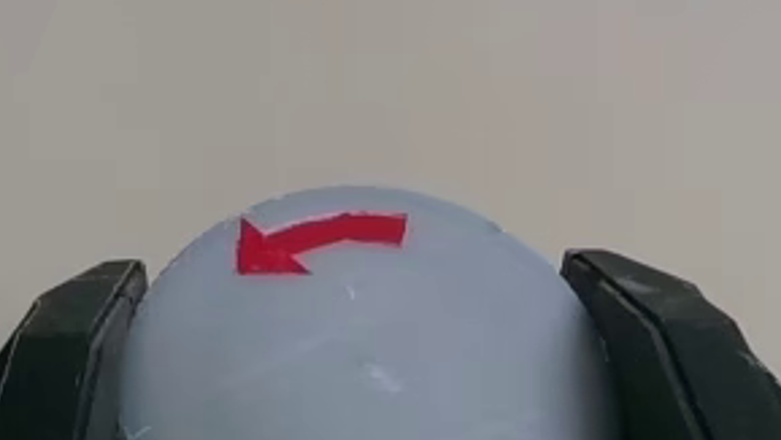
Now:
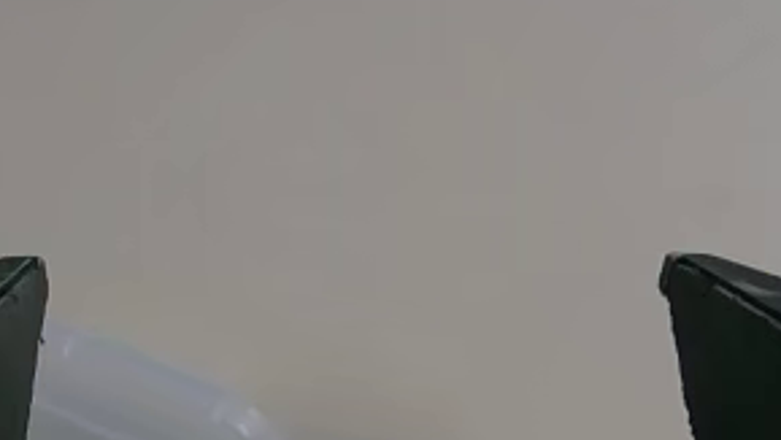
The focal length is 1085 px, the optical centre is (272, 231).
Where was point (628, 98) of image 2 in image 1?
[220, 79]
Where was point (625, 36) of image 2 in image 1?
[216, 2]
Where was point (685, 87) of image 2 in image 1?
[283, 58]
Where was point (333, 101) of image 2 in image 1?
out of view
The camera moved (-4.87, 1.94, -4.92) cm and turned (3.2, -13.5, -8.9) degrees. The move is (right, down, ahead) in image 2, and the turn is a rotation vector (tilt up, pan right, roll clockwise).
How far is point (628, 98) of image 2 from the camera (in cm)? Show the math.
In image 1: (220, 79)
Lens distortion: small
Corrected for the turn = (220, 79) rotated by (-3.2, 13.5, 8.9) degrees = (497, 152)
Parallax in x = 497 - 628 = -131 px
Pixels from centre = 497 - 272 = 225 px
Depth = (focal length × move right - pixels from centre × move ahead) / parallax = (1085 × (-4.87) - 225 × (-4.92)) / (-131) = (-5283.95 - (-1107)) / (-131) = -4176.95 / (-131) = 31.9 cm
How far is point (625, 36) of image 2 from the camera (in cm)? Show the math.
In image 1: (216, 2)
Lens distortion: small
Corrected for the turn = (216, 2) rotated by (-3.2, 13.5, 8.9) degrees = (504, 75)
Parallax in x = 504 - 625 = -121 px
Pixels from centre = 504 - 272 = 232 px
Depth = (focal length × move right - pixels from centre × move ahead) / parallax = (1085 × (-4.87) - 232 × (-4.92)) / (-121) = (-5283.95 - (-1141.44)) / (-121) = -4142.51 / (-121) = 34.2 cm
